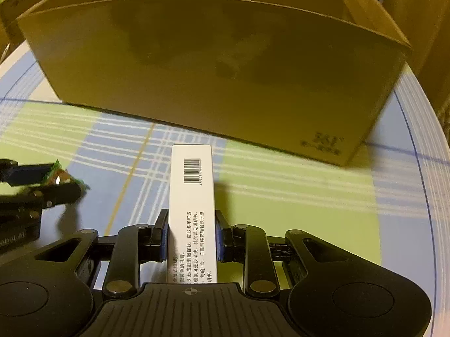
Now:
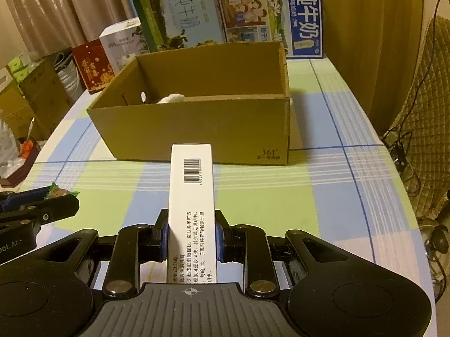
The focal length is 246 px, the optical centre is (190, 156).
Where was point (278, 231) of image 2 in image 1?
hidden
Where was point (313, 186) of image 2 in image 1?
[380, 217]
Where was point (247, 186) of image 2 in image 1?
[275, 194]
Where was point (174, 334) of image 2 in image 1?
on the gripper
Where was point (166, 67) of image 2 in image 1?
out of view
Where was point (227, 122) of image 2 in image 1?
[269, 59]
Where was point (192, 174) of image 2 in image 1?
moved
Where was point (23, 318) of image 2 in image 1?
on the gripper
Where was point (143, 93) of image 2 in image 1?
hidden
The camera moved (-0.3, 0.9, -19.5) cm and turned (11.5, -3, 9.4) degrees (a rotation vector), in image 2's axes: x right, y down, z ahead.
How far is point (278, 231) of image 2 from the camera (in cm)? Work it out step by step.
Match in image 1: hidden, so can't triangulate
Estimated depth: about 30.5 cm
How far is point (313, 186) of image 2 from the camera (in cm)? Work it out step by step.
Match in image 1: (380, 217)
Lens distortion: too large to triangulate
Estimated depth: about 33.7 cm
